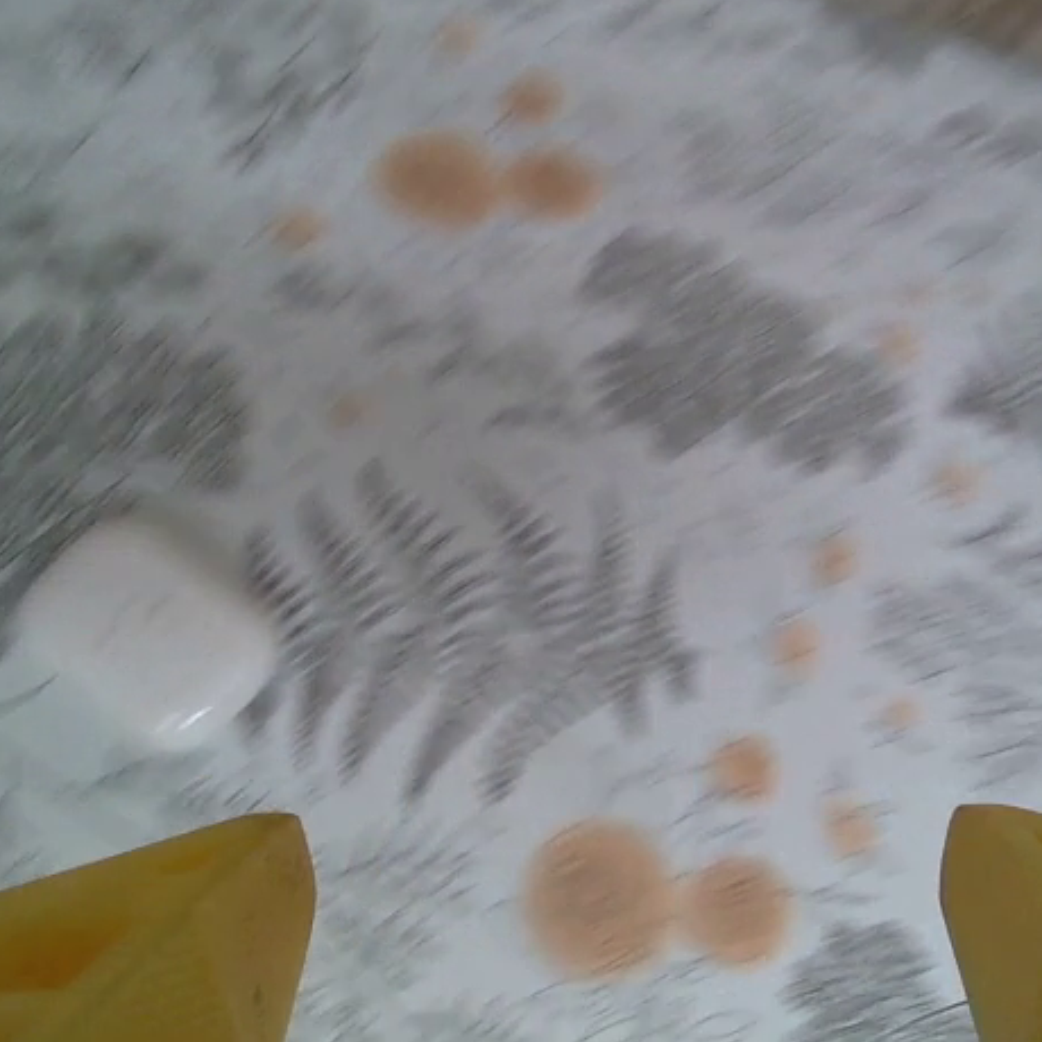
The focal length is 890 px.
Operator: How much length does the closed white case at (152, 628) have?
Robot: 5.8 cm.
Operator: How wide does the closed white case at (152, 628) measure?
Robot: 4.1 cm.
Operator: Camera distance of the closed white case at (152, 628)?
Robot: 21.5 cm.
